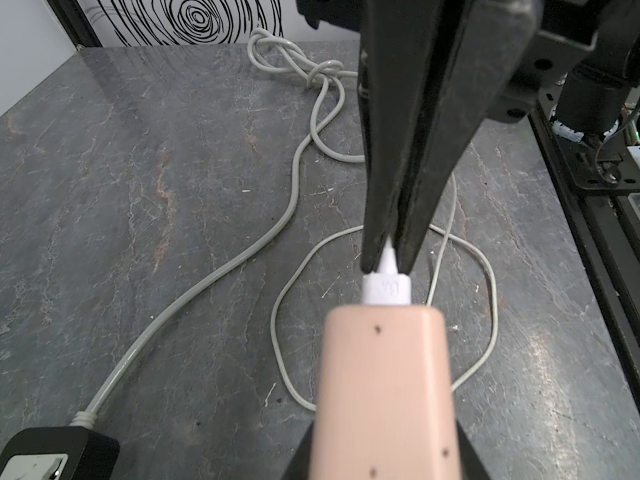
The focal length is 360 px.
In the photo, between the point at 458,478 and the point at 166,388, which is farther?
the point at 166,388

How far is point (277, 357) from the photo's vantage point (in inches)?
11.01

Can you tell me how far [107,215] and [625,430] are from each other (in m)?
0.476

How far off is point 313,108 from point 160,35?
0.437 m

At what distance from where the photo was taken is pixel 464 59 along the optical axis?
0.091 m

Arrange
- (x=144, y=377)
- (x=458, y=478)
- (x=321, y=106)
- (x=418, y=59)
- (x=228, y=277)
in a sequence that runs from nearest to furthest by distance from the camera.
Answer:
(x=458, y=478) → (x=418, y=59) → (x=144, y=377) → (x=228, y=277) → (x=321, y=106)

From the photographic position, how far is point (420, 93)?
97 millimetres

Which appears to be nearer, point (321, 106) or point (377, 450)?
point (377, 450)

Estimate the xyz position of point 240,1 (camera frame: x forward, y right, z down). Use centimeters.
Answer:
(64.5, -12.9, -38.2)

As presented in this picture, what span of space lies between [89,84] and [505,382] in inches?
26.38

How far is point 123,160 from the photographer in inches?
18.52

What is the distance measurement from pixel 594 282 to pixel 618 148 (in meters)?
0.164

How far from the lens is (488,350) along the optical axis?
249 millimetres

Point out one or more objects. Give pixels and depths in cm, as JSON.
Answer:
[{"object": "white plug", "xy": [387, 289], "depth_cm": 10.3}]

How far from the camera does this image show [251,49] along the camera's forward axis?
52.6 cm

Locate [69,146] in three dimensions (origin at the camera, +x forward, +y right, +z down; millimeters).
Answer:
(508, -301, -110)

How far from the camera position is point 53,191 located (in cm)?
45.5

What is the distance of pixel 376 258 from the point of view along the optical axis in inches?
4.24
